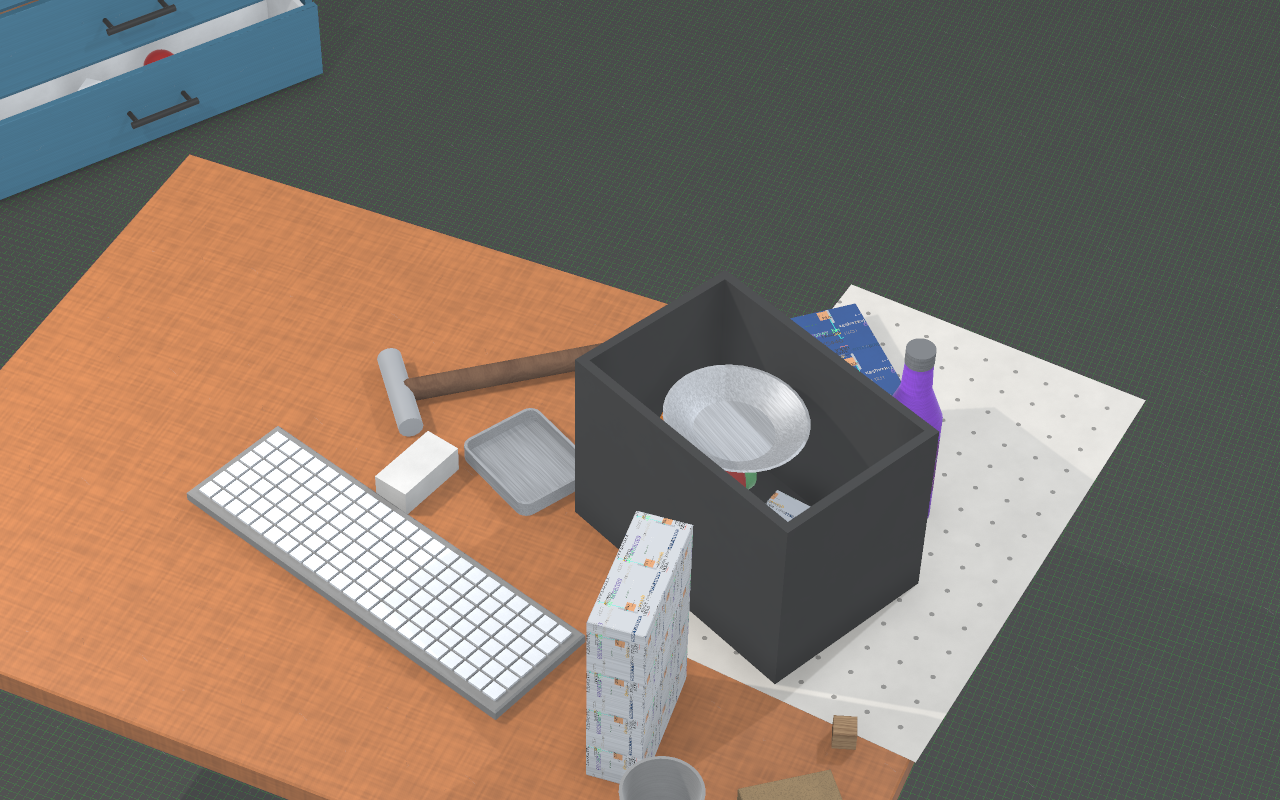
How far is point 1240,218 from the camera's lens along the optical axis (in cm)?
409.8

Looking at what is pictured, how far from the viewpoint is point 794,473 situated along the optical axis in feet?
9.086

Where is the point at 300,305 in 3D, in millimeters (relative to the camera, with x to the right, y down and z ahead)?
(-378, -105, 2978)

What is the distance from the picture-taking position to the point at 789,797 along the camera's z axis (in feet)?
8.133

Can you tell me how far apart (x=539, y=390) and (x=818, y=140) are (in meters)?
1.435

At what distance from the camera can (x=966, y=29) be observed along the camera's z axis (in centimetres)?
442.2

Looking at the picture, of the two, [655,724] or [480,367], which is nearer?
[655,724]

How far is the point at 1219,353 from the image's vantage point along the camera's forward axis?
3.887 metres

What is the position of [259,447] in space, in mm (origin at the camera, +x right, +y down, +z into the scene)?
(-398, 50, 2800)

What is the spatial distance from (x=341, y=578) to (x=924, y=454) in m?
0.596

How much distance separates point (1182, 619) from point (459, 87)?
1.489m

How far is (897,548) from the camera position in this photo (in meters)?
2.627

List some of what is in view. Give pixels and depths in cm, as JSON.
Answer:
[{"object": "hammer", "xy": [462, 380], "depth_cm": 286.8}, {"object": "block", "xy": [417, 472], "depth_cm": 275.8}]

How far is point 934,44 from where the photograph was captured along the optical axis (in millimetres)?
4392

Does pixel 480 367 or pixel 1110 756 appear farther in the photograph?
pixel 1110 756

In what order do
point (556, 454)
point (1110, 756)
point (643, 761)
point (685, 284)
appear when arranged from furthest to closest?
point (685, 284) > point (1110, 756) > point (556, 454) > point (643, 761)

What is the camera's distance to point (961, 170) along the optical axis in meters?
4.167

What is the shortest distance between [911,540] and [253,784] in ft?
2.235
